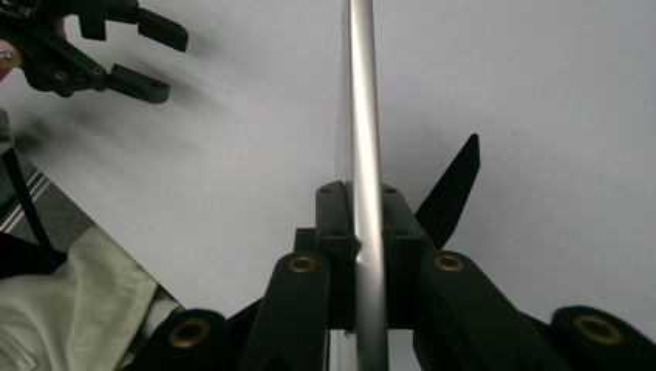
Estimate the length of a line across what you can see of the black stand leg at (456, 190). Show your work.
True size ≈ 2.4 cm
Endpoints: (439, 178), (467, 198)
Size in the image = √((467 − 439)² + (198 − 178)²) = 34 px
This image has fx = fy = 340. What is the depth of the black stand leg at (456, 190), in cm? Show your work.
Distance = focal length × true size ÷ size in the image = 340 × 2.4 ÷ 34 = 24.0 cm
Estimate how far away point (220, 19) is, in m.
0.338
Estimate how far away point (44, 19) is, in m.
0.241
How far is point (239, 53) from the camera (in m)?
0.322
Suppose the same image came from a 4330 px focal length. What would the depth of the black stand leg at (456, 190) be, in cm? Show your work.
Distance = focal length × true size ÷ size in the image = 4330 × 2.4 ÷ 34 = 305.6 cm
